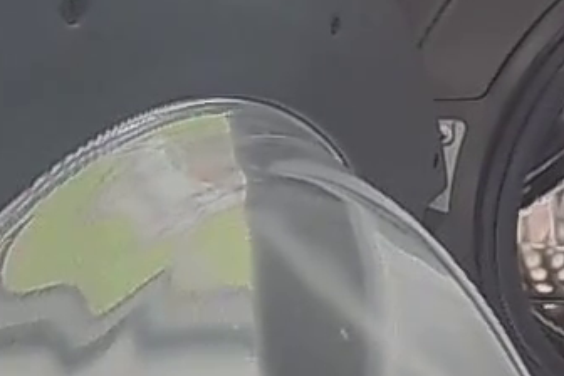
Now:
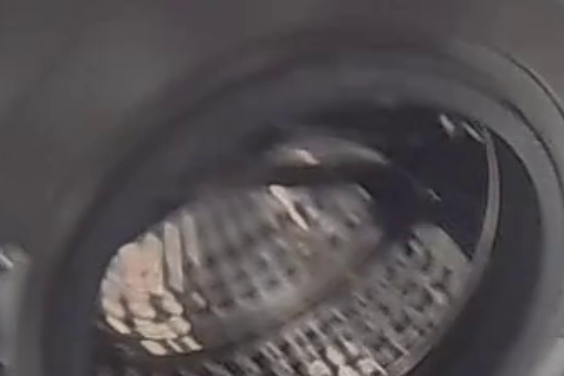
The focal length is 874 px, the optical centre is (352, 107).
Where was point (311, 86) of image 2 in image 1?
out of view
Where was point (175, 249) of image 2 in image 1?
out of view
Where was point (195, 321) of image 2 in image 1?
out of view
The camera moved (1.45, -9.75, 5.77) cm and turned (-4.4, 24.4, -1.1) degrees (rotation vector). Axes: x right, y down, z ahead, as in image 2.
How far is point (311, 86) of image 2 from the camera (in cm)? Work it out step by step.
Match in image 1: out of view, so can't triangulate
Estimated depth: about 42.0 cm
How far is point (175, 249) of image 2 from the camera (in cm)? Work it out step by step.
Match in image 1: out of view, so can't triangulate
Estimated depth: about 76.4 cm
